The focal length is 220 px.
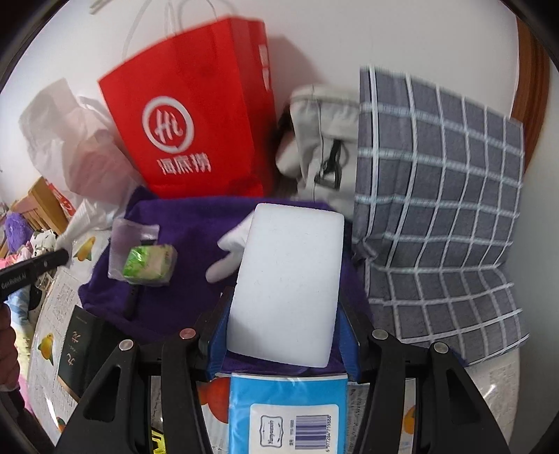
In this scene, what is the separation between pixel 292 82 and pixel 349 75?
89 mm

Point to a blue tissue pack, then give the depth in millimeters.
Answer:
(286,412), 116 millimeters

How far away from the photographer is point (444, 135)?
0.496ft

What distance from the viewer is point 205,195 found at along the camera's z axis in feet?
1.032

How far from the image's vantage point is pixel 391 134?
0.513 feet

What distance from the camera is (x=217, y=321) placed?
3.27 inches

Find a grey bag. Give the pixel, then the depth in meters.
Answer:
(321, 139), 0.236 meters

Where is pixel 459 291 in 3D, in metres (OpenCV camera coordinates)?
(0.217, 0.067, 0.195)

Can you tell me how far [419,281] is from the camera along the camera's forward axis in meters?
0.213

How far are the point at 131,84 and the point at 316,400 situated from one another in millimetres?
388

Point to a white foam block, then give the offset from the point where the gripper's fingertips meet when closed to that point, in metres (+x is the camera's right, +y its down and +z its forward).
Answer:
(290,276), offset (0.002, -0.019, -0.033)

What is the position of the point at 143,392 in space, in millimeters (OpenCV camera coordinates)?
(-50, 55, 49)

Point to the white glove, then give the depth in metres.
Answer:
(236,238), 0.217 metres

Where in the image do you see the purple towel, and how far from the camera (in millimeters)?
(181, 244), 293 millimeters

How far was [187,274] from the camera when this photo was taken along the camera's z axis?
10.27 inches

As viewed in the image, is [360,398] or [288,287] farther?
[360,398]

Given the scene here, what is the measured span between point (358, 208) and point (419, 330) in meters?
0.140

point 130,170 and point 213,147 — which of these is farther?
point 130,170

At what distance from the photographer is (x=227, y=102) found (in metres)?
0.200

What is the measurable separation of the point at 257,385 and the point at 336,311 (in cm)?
9.0

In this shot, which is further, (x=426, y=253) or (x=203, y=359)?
(x=426, y=253)

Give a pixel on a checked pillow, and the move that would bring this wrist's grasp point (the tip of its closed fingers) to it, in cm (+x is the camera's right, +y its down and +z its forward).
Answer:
[436, 210], offset (15.9, -6.5, 5.4)

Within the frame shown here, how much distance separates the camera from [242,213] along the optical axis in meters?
0.299
